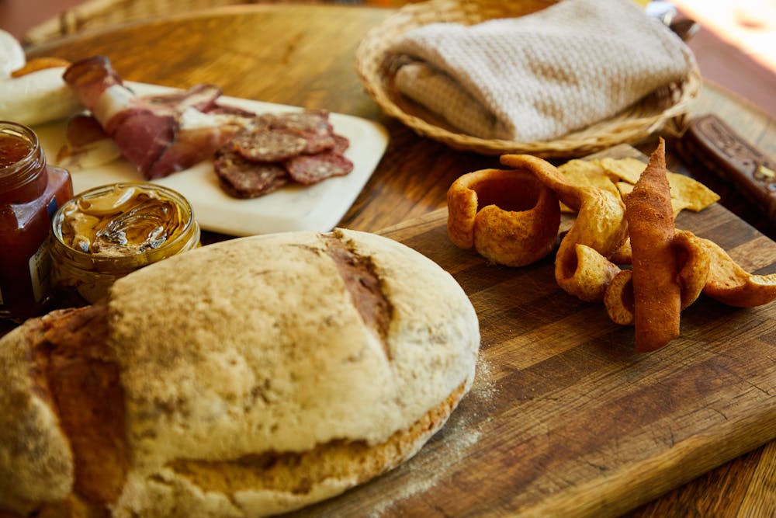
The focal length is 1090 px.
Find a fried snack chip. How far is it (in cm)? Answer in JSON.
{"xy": [653, 256], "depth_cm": 60.6}
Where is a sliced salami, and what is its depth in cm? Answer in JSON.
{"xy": [247, 175], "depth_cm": 73.1}
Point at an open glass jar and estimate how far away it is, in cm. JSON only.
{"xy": [116, 235], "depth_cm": 61.5}
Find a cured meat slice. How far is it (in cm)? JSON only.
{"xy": [150, 119], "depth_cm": 75.9}
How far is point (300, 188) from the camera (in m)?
0.739
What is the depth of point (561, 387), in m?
0.588
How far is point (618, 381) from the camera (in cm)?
59.3
